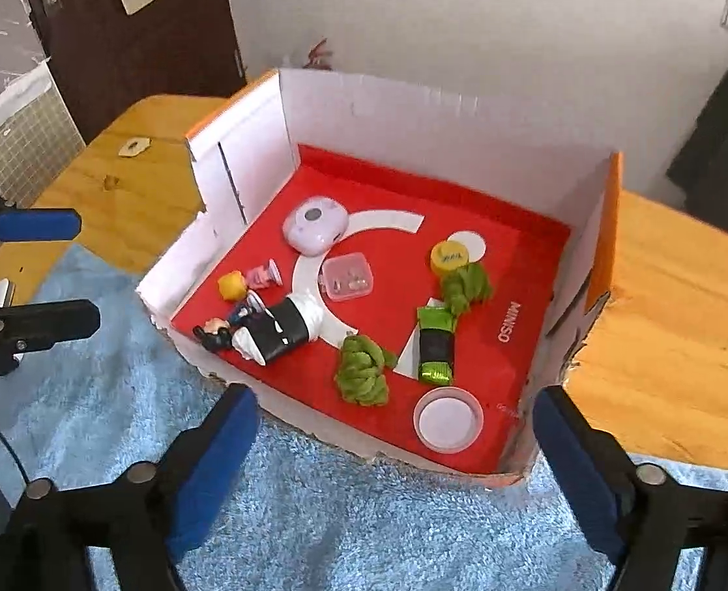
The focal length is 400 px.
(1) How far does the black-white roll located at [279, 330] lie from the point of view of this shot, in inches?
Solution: Roughly 10.0 inches
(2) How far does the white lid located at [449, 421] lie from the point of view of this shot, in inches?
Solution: Roughly 8.4 inches
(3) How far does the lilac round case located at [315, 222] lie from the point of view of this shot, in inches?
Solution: Roughly 12.0 inches
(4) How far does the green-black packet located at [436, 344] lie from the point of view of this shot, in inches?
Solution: Roughly 9.7 inches
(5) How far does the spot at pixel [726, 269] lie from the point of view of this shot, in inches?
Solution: Roughly 10.2 inches
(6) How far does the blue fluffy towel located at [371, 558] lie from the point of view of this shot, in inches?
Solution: Roughly 7.4 inches
